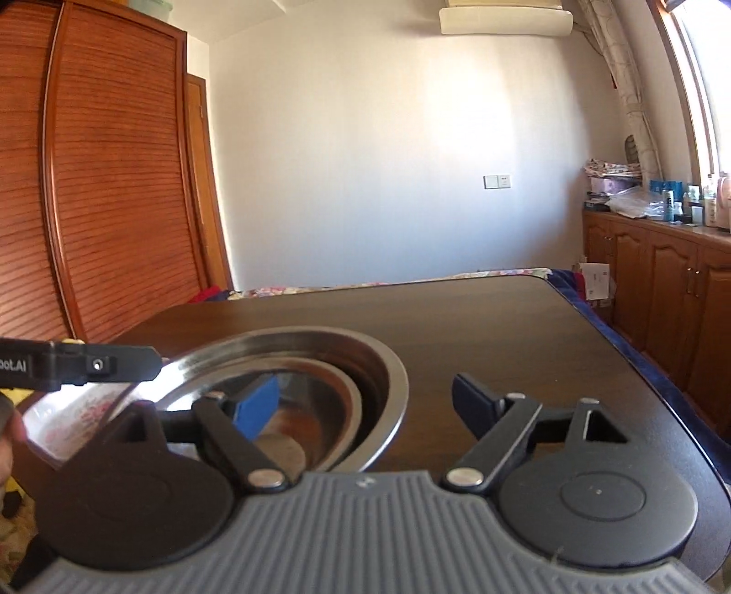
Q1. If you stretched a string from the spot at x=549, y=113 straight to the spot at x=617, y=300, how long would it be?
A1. 1227 millimeters.

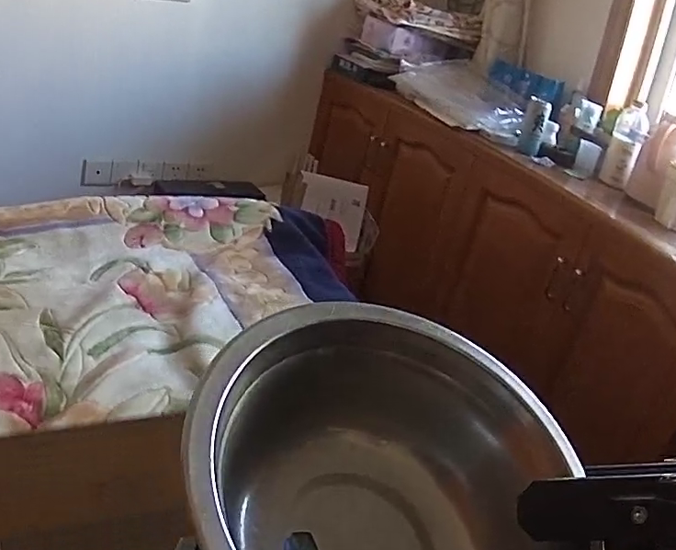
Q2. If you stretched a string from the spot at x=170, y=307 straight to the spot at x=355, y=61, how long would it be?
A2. 1321 millimeters.

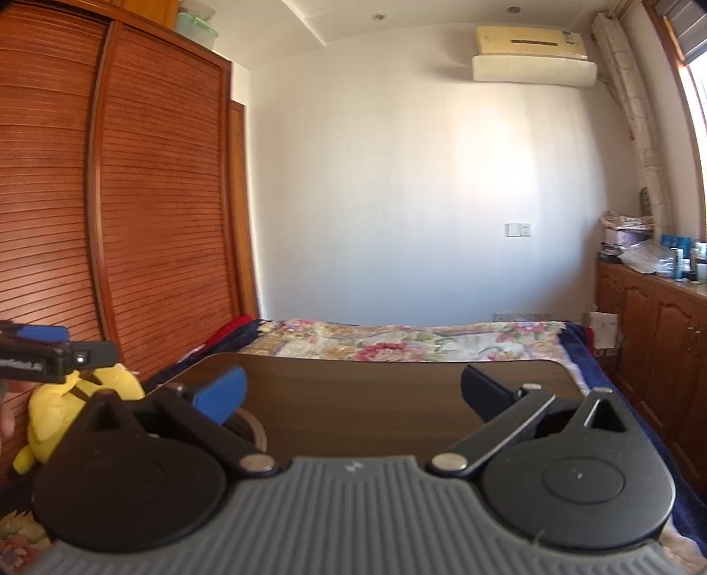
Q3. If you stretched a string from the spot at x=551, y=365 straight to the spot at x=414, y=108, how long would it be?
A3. 2044 millimeters.

